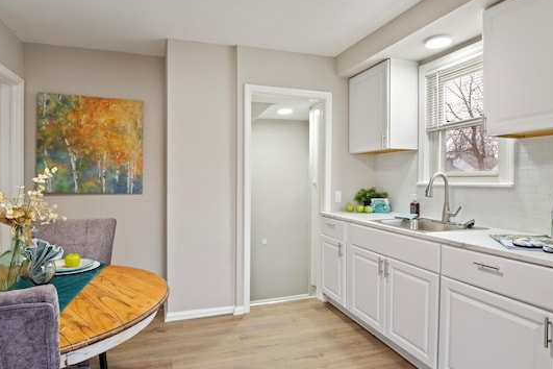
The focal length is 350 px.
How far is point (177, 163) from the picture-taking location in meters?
3.06

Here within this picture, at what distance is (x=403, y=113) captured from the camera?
3.01 meters

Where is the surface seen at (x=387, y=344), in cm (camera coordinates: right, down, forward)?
(83, 119, 264)

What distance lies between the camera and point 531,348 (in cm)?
158

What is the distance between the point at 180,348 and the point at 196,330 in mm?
298

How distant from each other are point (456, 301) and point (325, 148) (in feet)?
6.27

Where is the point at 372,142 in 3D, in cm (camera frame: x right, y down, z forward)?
(87, -39, 318)

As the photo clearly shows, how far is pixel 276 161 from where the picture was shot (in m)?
5.24

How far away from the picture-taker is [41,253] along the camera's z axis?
146 cm

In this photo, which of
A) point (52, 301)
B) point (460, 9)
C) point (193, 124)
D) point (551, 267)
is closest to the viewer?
point (52, 301)

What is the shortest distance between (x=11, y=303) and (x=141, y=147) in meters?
2.77

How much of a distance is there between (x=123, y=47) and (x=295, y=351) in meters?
3.05

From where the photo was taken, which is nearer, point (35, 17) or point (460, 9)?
point (460, 9)

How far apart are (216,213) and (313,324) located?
4.24 feet

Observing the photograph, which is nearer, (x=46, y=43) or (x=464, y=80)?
(x=464, y=80)

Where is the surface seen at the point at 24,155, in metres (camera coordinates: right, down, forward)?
(-2.31, -0.26, 3.11)

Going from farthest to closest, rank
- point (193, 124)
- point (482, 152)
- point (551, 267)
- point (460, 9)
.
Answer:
point (193, 124)
point (482, 152)
point (460, 9)
point (551, 267)

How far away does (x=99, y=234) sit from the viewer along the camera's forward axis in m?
2.24

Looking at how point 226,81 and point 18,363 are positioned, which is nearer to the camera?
point 18,363

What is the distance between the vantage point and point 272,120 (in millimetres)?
5185

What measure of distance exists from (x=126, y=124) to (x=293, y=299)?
7.97ft

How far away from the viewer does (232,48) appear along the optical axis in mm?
3188

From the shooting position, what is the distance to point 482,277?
1781mm
